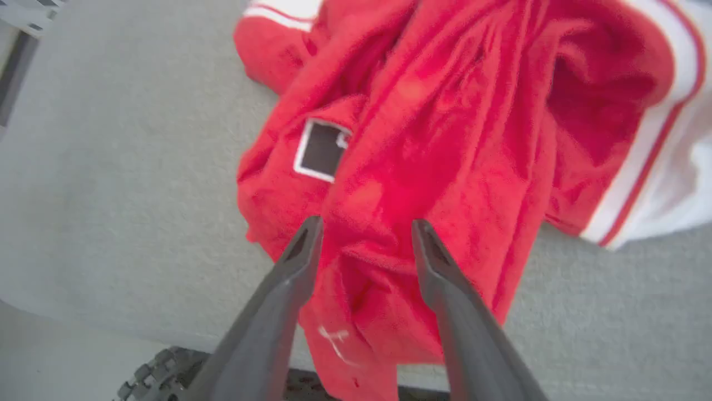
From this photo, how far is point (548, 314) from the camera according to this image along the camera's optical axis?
134 mm

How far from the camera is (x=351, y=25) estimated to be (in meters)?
0.135

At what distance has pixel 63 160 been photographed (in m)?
0.291

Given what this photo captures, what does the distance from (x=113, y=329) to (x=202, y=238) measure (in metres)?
0.125

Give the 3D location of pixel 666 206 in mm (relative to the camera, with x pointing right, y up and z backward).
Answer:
(145, -3, -122)

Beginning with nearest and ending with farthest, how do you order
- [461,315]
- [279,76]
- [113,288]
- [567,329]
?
[461,315], [567,329], [279,76], [113,288]

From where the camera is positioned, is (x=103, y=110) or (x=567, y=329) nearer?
(x=567, y=329)

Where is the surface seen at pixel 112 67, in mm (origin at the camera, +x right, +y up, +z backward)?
(-279, 151, -300)

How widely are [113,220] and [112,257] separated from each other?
3.4cm

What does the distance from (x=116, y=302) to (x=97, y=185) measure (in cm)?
11.6

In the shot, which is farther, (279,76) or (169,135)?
(169,135)

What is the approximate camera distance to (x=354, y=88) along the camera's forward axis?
149 mm

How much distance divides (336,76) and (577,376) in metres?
0.189

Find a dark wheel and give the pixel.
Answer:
(161,368)

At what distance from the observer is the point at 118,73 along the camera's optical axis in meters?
0.291

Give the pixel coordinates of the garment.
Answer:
(434, 122)

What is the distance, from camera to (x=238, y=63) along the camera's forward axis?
0.227m

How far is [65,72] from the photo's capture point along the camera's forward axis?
34.6cm

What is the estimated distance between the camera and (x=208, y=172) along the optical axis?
21.4 centimetres
